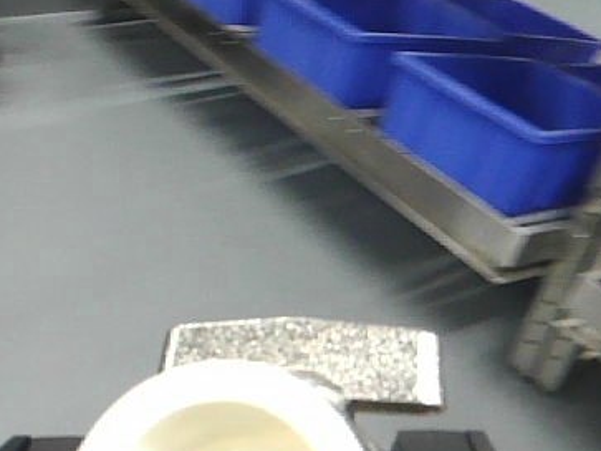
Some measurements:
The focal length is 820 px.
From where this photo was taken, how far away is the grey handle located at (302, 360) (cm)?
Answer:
The depth is 12.5 cm.
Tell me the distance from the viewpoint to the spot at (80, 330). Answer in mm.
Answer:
The depth is 1513 mm.
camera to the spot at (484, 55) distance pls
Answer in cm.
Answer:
That's 180.1 cm.
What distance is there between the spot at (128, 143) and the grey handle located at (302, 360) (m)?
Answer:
About 2.042 m, straight-line.
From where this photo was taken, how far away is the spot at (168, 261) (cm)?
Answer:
I'd estimate 174.0 cm.
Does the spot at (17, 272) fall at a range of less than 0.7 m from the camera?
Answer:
no
